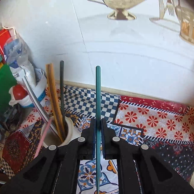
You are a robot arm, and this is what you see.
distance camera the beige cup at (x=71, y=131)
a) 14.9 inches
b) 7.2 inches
b

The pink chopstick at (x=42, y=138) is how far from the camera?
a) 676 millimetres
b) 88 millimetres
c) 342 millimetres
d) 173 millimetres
d

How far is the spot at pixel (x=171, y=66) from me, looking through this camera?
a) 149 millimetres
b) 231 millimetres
a

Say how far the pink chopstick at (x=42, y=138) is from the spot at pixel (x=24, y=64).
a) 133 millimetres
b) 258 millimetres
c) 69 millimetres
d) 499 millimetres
b

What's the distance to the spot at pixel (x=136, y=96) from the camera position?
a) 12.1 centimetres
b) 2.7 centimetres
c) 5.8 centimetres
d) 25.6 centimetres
d

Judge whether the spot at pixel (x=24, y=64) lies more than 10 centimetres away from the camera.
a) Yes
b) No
a

